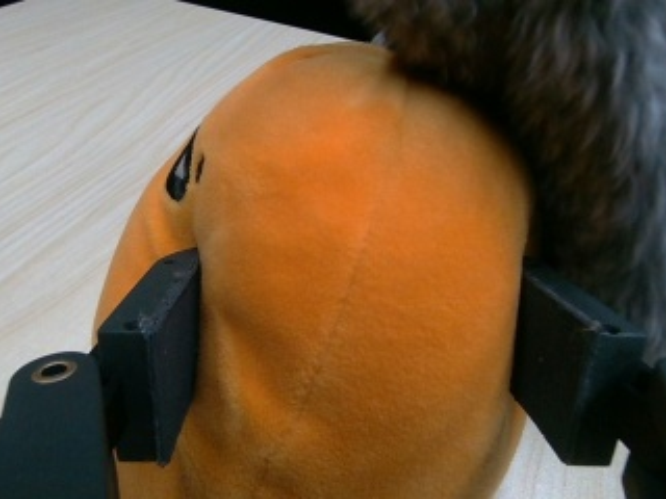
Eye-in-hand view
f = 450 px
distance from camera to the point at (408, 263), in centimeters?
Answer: Roughly 7.4 centimeters
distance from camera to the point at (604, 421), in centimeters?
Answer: Roughly 7.1 centimeters
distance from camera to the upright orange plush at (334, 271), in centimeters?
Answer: Roughly 7.2 centimeters
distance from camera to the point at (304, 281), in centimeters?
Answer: Roughly 7.3 centimeters
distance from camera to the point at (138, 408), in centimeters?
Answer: Roughly 6.5 centimeters
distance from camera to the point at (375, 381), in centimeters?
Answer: Roughly 7.2 centimeters
